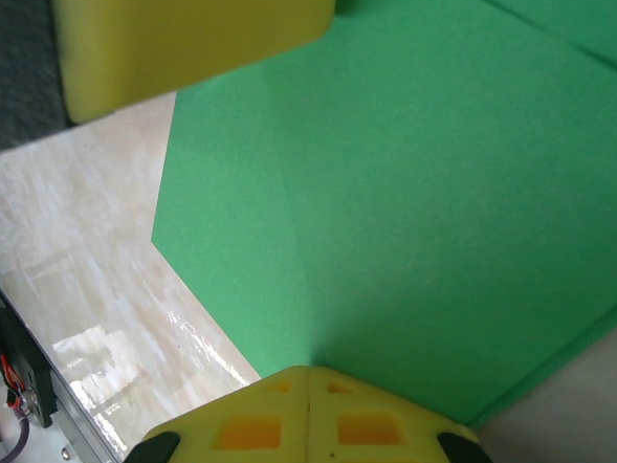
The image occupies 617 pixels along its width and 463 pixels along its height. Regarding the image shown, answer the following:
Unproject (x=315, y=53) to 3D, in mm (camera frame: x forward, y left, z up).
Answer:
(69, -1, 30)

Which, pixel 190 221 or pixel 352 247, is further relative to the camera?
pixel 190 221

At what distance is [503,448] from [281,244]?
54 mm

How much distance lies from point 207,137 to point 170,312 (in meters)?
0.063

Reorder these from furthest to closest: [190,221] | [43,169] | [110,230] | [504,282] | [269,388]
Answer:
[43,169] > [110,230] > [190,221] > [269,388] > [504,282]

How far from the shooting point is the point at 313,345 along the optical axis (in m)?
0.088

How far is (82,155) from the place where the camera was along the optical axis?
14.5cm

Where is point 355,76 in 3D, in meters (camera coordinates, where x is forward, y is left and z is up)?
(0.065, -0.007, 0.024)

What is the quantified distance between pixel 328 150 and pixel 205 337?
7.3 cm

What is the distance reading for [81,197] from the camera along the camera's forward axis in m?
0.155

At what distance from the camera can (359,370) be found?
8.1 centimetres

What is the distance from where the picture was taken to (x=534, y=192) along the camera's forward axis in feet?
0.173

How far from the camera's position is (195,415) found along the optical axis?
0.069 meters

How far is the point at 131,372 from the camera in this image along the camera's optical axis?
16.9 cm

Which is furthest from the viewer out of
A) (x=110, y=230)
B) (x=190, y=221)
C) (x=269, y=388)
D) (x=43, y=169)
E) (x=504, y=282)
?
(x=43, y=169)

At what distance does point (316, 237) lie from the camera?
0.261ft

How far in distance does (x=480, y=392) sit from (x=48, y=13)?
2.82 inches

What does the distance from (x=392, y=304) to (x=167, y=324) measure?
0.289 ft

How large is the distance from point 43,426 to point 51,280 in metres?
0.161

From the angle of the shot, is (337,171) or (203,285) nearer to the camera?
(337,171)

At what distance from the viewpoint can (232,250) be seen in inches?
3.90

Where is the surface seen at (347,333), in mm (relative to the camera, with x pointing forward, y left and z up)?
(81, -8, -20)

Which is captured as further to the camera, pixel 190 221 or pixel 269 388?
pixel 190 221
